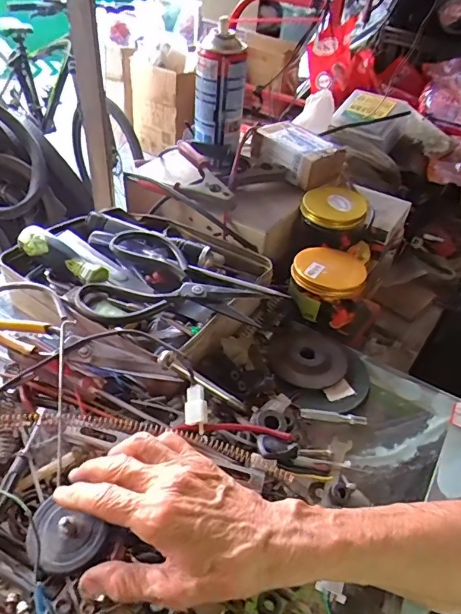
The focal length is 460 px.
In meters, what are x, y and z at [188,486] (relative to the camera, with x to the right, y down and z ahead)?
(-0.027, 0.115, 0.294)

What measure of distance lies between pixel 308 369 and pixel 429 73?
3.499 ft

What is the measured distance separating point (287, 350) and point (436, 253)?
559 millimetres

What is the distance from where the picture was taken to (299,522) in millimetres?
298

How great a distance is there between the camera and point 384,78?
3.632ft

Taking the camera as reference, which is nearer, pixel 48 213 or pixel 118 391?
pixel 118 391

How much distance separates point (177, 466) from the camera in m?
0.310

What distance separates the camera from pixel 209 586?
0.895ft

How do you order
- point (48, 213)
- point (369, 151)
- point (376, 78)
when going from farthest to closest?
1. point (48, 213)
2. point (376, 78)
3. point (369, 151)

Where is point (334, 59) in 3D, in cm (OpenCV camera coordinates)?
(23.9, -56.7, 105.3)

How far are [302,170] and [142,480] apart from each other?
45.4cm

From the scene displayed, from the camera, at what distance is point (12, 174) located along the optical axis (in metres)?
2.142

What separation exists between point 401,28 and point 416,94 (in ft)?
0.539

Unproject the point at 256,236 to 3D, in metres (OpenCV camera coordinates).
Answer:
(0.033, -0.087, 0.567)

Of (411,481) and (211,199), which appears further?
(211,199)

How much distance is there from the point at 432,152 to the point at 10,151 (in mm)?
1894

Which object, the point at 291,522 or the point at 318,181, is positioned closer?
the point at 291,522

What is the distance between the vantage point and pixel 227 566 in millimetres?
274

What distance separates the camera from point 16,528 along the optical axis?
33.0cm

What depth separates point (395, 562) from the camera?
0.996ft

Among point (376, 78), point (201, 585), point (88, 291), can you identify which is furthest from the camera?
point (376, 78)

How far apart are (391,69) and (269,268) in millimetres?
828

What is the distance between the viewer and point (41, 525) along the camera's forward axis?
0.318 metres
